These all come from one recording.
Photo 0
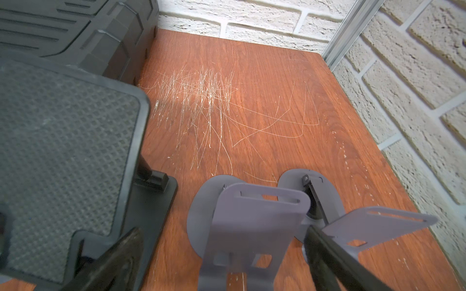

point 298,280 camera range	16 cm.
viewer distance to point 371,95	35 cm.
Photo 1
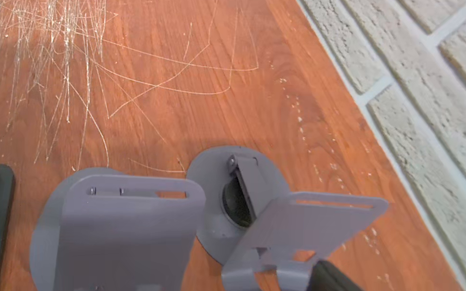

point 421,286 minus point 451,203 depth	-6 cm.
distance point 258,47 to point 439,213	21 cm.
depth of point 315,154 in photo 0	25 cm.
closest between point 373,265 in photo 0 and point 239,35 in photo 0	Point 373,265 in photo 0.
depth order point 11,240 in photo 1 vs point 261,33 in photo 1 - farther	Point 261,33 in photo 1.
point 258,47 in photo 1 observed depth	34 cm.
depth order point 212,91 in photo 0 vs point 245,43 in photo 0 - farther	Point 245,43 in photo 0.
